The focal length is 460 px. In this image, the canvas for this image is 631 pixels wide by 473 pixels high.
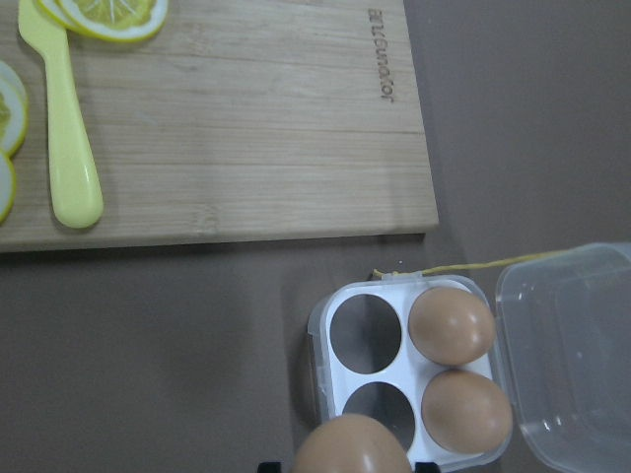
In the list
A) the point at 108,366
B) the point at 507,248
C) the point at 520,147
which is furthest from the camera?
the point at 520,147

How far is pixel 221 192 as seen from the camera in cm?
23.5

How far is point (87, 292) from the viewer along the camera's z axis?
0.220 metres

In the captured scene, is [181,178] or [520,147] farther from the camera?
[520,147]

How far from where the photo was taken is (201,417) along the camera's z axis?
0.220 metres

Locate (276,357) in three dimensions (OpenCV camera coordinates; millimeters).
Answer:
(-20, 61, 237)

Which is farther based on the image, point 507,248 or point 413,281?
point 507,248

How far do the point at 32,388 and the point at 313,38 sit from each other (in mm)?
230

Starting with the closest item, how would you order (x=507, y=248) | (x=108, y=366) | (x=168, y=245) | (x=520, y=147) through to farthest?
(x=108, y=366) → (x=168, y=245) → (x=507, y=248) → (x=520, y=147)

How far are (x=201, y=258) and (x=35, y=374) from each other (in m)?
0.091

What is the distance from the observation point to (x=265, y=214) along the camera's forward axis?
0.240 metres

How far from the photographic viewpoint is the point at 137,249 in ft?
0.761

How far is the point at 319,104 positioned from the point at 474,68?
12.8cm

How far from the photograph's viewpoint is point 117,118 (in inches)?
8.92

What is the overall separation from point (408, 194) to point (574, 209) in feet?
0.431

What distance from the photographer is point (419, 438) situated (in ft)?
0.727

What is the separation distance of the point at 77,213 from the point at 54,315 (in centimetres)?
5.0

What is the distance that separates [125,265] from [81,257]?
2.1 cm

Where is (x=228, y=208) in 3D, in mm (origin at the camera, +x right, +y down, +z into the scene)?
(-45, -16, 235)

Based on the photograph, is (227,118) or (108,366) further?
(227,118)

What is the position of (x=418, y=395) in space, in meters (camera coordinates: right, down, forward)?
(0.050, 0.077, 0.225)

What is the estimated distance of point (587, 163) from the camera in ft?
1.064

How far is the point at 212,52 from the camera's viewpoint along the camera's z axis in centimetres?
24.7
